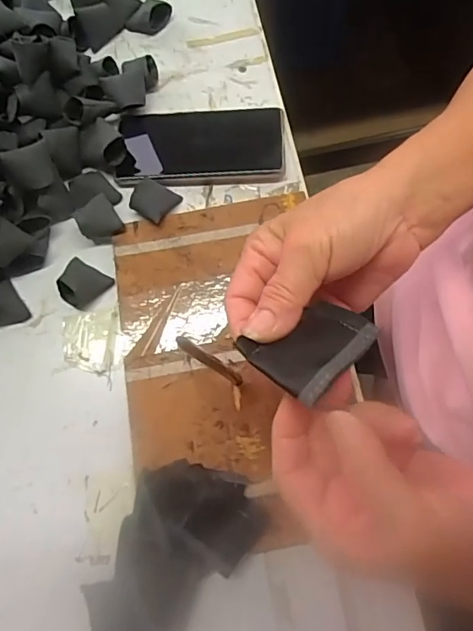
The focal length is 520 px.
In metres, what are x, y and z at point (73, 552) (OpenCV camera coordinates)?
(-0.121, 0.169, 0.419)

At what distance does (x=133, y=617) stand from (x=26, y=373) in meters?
0.20

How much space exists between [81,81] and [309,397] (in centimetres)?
39.8

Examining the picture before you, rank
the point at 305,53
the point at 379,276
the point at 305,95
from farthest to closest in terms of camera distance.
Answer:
the point at 305,95 > the point at 305,53 > the point at 379,276

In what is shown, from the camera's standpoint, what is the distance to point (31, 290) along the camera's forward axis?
46.5cm

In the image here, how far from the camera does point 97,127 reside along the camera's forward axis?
45.9cm

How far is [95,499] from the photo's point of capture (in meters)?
0.43

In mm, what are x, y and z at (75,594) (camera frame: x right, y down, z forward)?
(-116, 194, 412)

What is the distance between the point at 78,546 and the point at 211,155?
1.124 feet

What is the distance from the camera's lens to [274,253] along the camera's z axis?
27.0 centimetres

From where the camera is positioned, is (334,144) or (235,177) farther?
(334,144)

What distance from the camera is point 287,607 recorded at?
0.41 metres

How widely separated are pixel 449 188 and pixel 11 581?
41.0 cm

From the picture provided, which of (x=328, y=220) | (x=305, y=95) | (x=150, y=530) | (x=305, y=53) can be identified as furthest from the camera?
(x=305, y=95)

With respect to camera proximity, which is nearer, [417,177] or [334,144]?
[417,177]

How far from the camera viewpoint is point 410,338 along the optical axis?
1.321ft

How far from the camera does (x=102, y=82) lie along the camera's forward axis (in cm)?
47.2

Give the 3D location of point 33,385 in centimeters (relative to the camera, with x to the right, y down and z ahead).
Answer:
(-17.0, 5.2, 44.7)

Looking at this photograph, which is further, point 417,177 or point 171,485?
point 171,485

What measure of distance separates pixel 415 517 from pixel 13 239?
367mm

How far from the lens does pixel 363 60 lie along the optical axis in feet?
3.10

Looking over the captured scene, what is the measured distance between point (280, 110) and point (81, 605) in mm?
435

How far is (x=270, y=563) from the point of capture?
412 millimetres
